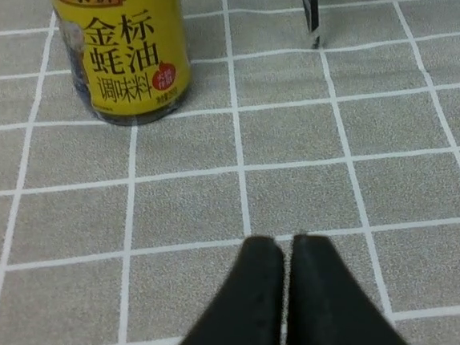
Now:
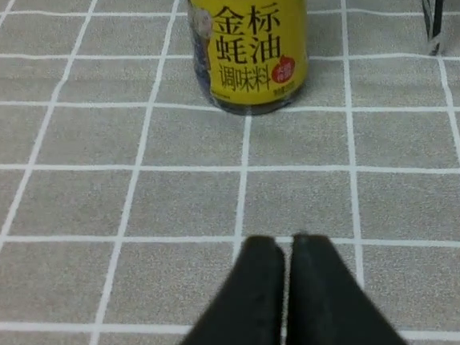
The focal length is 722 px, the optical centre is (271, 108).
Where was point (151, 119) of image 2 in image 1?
[32, 140]
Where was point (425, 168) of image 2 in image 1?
[310, 160]
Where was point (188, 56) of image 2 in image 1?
[67, 71]
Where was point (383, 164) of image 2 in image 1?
[270, 160]
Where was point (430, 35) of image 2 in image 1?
[310, 29]
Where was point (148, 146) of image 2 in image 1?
[30, 168]
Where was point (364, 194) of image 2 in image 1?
[253, 193]
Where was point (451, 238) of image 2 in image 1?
[338, 226]
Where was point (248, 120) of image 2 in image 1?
[133, 131]
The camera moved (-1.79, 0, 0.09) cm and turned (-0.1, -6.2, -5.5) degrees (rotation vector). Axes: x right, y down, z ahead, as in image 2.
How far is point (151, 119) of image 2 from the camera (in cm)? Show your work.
In image 1: (32, 140)
Lens distortion: small
Without the rotation = (32, 140) rotated by (0.1, 6.2, 5.5) degrees = (114, 119)
Disparity in x = 114 − 151 = -37 px
Pixels from centre = 114 − 271 = -157 px
Depth = (focal length × move right − pixels from centre × move ahead) ÷ disparity = (722 × (-1.79) − (-157) × 0.09) ÷ (-37) = (-1292.38 − (-14.13)) ÷ (-37) = -1278.25 ÷ (-37) = 34.5 cm
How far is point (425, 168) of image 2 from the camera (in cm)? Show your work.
In image 1: (310, 160)
Lens distortion: small
Without the rotation = (310, 160) rotated by (0.1, 6.2, 5.5) degrees = (384, 167)
Disparity in x = 384 − 425 = -41 px
Pixels from centre = 384 − 271 = 113 px
Depth = (focal length × move right − pixels from centre × move ahead) ÷ disparity = (722 × (-1.79) − 113 × 0.09) ÷ (-41) = (-1292.38 − 10.17) ÷ (-41) = -1302.55 ÷ (-41) = 31.8 cm
